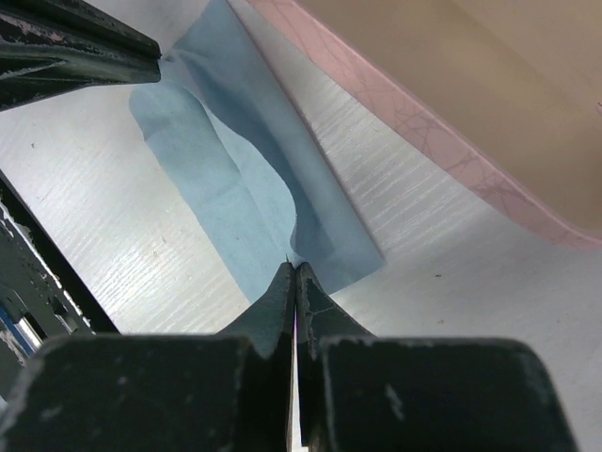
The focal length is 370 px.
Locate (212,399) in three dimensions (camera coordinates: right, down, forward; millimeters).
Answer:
(-8, 15, 31)

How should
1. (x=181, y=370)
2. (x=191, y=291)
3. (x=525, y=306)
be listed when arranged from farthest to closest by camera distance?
(x=191, y=291) → (x=525, y=306) → (x=181, y=370)

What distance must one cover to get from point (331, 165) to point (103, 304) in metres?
0.162

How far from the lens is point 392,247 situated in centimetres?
15.6

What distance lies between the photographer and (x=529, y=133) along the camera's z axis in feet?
0.431

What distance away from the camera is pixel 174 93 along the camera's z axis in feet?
0.568

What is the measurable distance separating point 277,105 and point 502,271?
0.114m

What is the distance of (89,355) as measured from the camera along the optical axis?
3.3 cm

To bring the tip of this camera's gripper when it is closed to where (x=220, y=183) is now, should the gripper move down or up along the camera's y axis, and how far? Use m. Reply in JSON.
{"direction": "up", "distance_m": 0.038}

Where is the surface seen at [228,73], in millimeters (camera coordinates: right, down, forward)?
(-32, -67, 161)

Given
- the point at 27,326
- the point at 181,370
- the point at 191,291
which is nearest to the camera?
the point at 181,370

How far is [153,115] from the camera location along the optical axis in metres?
0.180

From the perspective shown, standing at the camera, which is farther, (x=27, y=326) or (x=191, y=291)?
(x=27, y=326)

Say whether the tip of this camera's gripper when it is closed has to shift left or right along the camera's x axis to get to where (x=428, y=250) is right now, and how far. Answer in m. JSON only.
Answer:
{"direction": "right", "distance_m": 0.054}

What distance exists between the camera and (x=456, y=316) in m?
0.153

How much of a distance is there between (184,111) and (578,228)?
0.523ft

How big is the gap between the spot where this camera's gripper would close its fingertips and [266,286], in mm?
35

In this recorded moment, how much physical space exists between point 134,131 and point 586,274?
0.209 metres

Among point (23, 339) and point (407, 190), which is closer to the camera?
point (407, 190)

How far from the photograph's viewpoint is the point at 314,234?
162 millimetres

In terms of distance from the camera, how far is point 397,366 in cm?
3.3

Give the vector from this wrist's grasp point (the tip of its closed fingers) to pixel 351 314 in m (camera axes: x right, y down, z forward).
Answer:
(0.025, 0.023, 0.019)

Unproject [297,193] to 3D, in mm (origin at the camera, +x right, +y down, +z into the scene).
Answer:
(-1, -15, 161)

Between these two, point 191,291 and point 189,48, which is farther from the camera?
point 191,291

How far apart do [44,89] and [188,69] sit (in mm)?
58

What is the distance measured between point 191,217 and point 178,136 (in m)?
0.040

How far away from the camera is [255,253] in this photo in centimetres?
17.7
